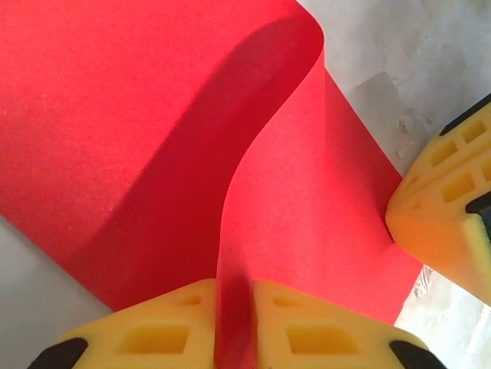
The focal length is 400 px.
Input: What's the spacing between the jaw tips and the paper near (70, 58) (inches)? Digits only.
Output: 2.7
